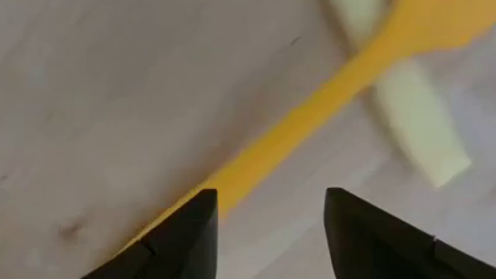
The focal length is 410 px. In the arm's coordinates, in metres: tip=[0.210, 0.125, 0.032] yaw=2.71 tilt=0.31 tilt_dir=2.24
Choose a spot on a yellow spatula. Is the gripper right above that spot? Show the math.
Yellow spatula: pixel (379, 43)
Going straight down, the gripper lands at: (229, 137)
Gap right in the picture ≈ 0.052 m
Gap up in the picture ≈ 0.031 m
Picture right, in the arm's axes = (cos(yaw), sin(yaw)) = (cos(2.71), sin(2.71)) = (-0.908, 0.418)
Picture up, in the arm's axes = (-sin(yaw), cos(yaw)) = (-0.418, -0.908)
Move = gap right × picture right + gap up × picture up = 0.052 × (-0.908, 0.418) + 0.031 × (-0.418, -0.908) = (-0.060, -0.006) m
New position = tip + move = (0.210, 0.125) + (-0.060, -0.006) = (0.150, 0.119) m
Distance to move = √((-0.060)² + (-0.006)²) = 0.060 m
Lined up (within 0.02 m)? 0.060 ≥ 0.02, so no
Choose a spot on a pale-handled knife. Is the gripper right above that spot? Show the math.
Pale-handled knife: pixel (415, 119)
Going straight down, the gripper lands at: (229, 137)
Gap right in the picture ≈ 0.072 m
Gap up in the picture ≈ 0.000 m
Picture right, in the arm's axes = (cos(yaw), sin(yaw)) = (cos(2.71), sin(2.71)) = (-0.908, 0.418)
Picture up, in the arm's axes = (-sin(yaw), cos(yaw)) = (-0.418, -0.908)
Move = gap right × picture right + gap up × picture up = 0.072 × (-0.908, 0.418) + 0.000 × (-0.418, -0.908) = (-0.065, 0.030) m
New position = tip + move = (0.210, 0.125) + (-0.065, 0.030) = (0.145, 0.155) m
Distance to move = √((-0.065)² + 0.030²) = 0.072 m
Lined up (within 0.02 m)? 0.072 ≥ 0.02, so no
